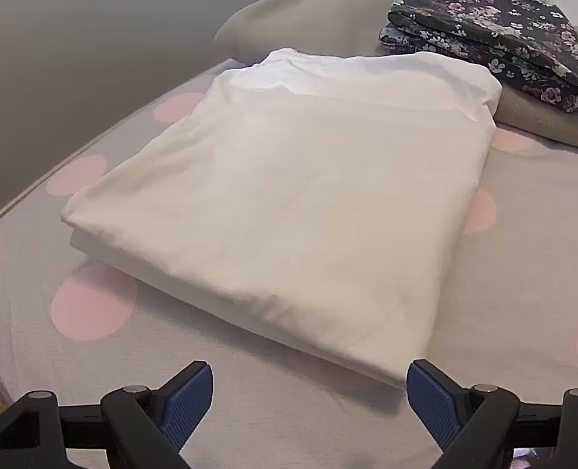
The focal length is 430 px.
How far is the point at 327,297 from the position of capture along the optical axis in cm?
22.5

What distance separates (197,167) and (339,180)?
101 mm

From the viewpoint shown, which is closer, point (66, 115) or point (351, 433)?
point (351, 433)

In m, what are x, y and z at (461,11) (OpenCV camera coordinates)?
(0.196, -0.265, 0.433)

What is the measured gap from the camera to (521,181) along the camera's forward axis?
344 mm

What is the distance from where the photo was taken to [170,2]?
1.28 m

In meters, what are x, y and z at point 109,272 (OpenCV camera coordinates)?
(-0.140, 0.028, 0.317)

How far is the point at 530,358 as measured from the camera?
0.23 meters

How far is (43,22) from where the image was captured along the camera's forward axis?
3.165ft

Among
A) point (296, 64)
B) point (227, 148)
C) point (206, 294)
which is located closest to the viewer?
point (206, 294)

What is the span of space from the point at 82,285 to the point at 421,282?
0.25 metres

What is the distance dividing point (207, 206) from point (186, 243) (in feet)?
0.10

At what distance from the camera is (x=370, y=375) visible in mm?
219

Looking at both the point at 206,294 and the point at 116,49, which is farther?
the point at 116,49

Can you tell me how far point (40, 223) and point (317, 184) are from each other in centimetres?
27.8

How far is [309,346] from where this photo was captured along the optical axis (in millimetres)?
229

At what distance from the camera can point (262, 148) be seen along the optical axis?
30.9cm

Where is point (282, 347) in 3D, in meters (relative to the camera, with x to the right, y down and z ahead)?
(-0.004, 0.068, 0.258)

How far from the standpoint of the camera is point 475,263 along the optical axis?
0.928 ft

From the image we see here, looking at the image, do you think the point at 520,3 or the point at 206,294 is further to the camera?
the point at 520,3

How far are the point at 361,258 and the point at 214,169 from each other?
12.5cm

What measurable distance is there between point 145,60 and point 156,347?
131.7cm

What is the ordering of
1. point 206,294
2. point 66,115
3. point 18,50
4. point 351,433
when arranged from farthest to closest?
point 66,115 → point 18,50 → point 206,294 → point 351,433
